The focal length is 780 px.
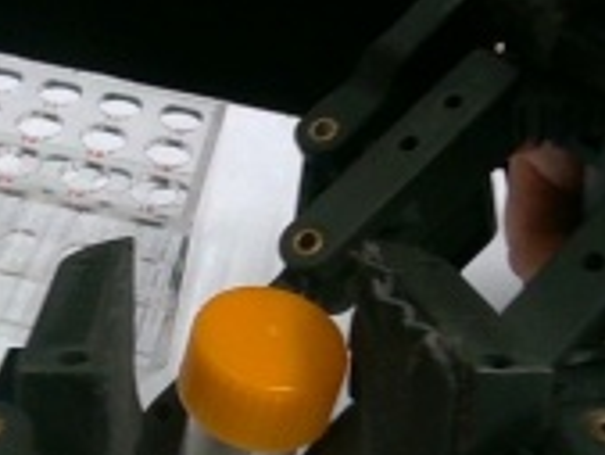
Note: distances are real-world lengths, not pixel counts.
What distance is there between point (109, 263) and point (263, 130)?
1.122ft

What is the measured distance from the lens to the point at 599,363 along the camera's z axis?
0.370 ft

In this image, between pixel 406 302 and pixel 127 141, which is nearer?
pixel 406 302

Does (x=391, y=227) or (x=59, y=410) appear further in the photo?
(x=391, y=227)

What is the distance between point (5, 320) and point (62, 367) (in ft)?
0.76

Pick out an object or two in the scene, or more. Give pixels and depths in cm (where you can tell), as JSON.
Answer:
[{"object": "orange cap", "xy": [263, 367], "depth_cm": 9.7}, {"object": "clear plastic rack", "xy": [8, 173]}]

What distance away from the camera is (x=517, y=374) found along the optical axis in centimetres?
7.2

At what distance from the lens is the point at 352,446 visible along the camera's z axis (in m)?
0.11

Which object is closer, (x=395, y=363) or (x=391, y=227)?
(x=395, y=363)

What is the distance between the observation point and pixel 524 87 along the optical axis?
0.14 meters

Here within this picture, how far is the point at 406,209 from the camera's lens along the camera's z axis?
0.469 feet

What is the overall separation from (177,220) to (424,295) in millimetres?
177

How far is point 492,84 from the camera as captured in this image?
0.14m

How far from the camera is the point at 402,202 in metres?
0.14

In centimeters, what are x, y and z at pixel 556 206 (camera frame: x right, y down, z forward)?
(5.3, -0.4, 17.7)

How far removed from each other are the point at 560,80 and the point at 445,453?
88 millimetres

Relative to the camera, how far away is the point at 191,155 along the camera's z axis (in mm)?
285

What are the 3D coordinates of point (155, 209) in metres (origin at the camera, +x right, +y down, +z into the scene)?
(-0.049, -0.006, 0.255)
